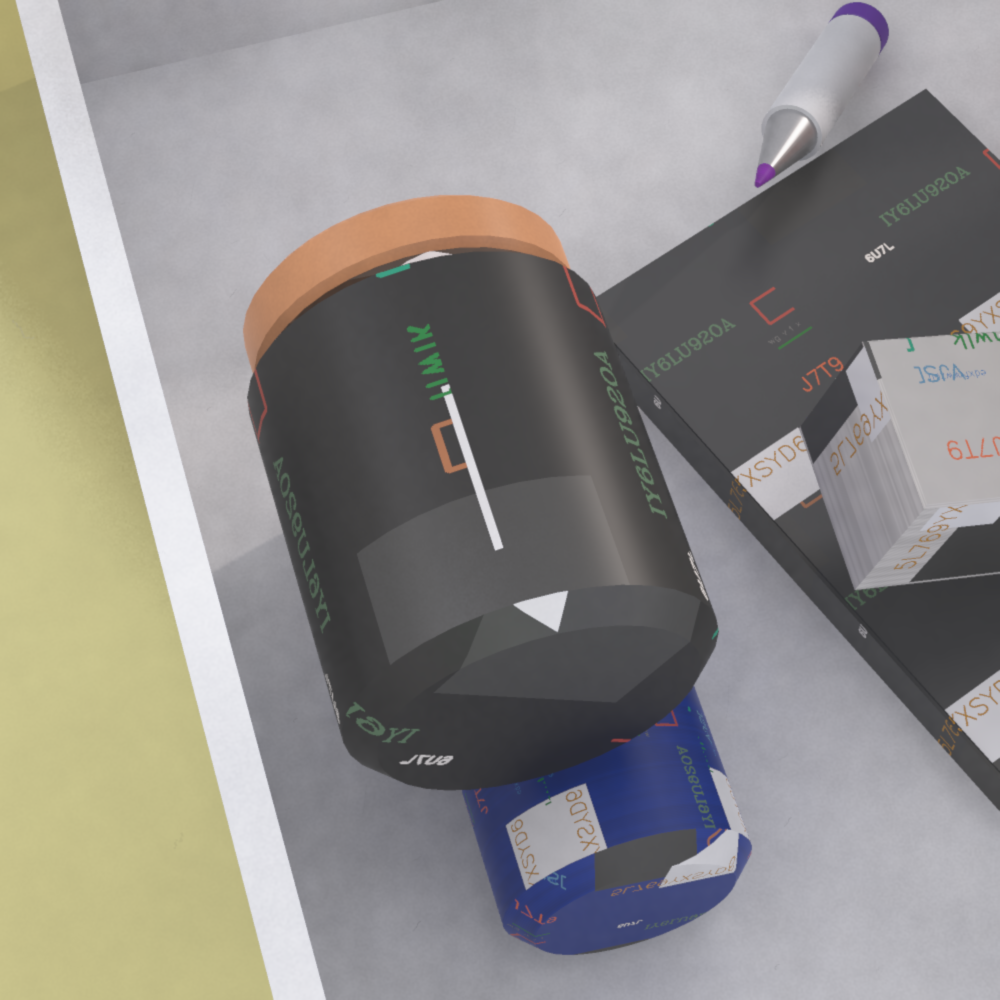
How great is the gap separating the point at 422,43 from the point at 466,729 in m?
0.28

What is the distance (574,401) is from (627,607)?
0.05 metres

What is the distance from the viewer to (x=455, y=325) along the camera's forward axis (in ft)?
1.77

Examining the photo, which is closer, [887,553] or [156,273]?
[887,553]

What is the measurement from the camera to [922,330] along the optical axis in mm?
691

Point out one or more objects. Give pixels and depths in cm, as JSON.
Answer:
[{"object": "marker", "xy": [820, 88], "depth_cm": 70.7}]

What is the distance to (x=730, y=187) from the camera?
73.2 cm

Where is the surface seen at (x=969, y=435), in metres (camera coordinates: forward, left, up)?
(0.590, -0.108, 0.015)

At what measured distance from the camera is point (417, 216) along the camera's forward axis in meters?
0.56

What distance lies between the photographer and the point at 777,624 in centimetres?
66.6

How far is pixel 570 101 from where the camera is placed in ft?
2.45

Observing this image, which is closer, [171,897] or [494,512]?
[494,512]

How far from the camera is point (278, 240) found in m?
0.72

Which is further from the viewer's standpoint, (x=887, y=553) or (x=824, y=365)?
(x=824, y=365)

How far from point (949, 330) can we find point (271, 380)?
0.712ft

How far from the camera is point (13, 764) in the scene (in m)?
0.65

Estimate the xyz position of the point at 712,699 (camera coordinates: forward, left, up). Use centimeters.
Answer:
(65.6, -5.5, -5.1)

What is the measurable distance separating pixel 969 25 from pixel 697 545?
0.20m
